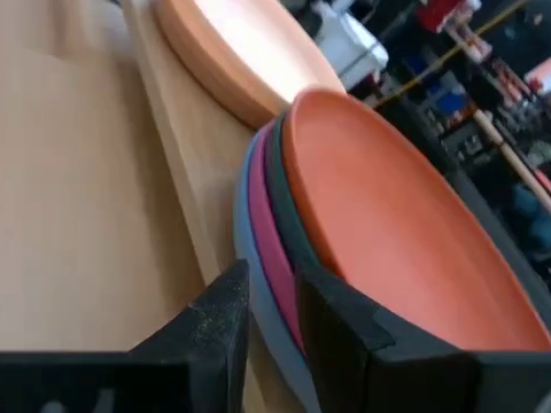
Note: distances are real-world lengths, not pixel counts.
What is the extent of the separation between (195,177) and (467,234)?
0.190 m

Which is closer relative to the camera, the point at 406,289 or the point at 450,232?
the point at 406,289

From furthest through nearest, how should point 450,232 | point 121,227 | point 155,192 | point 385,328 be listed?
1. point 450,232
2. point 155,192
3. point 121,227
4. point 385,328

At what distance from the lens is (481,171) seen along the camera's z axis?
87.38 inches

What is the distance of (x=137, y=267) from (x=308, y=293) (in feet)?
0.410

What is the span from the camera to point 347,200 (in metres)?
0.217

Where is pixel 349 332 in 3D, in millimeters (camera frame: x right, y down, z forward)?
(13, 23, 70)

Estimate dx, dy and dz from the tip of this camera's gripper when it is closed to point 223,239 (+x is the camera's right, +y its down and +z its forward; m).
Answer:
(-0.025, -0.004, 0.064)

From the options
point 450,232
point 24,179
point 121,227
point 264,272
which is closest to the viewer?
point 264,272

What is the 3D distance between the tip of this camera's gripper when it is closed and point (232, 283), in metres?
0.026

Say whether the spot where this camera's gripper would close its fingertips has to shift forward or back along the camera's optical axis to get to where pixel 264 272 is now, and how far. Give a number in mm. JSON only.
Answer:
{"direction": "forward", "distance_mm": 26}

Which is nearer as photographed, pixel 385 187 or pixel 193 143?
pixel 193 143

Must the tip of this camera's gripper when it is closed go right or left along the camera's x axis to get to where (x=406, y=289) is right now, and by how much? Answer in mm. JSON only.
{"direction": "right", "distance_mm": 69}

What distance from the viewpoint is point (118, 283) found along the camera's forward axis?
0.582ft

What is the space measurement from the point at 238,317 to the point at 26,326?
117 mm

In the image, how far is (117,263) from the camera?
0.183m

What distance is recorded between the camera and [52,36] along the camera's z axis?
0.240 m

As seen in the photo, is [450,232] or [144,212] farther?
[450,232]

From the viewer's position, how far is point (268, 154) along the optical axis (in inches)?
6.39

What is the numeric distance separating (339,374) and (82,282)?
0.136 m

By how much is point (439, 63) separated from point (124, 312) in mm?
2755

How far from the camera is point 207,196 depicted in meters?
0.184

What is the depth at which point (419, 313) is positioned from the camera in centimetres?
19.8

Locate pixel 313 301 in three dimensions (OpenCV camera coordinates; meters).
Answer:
(0.009, 0.023, 0.090)

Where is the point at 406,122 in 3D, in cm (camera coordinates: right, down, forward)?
(51.9, -33.6, 153.4)

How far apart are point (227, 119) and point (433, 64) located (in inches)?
104.61

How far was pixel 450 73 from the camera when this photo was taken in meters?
2.499
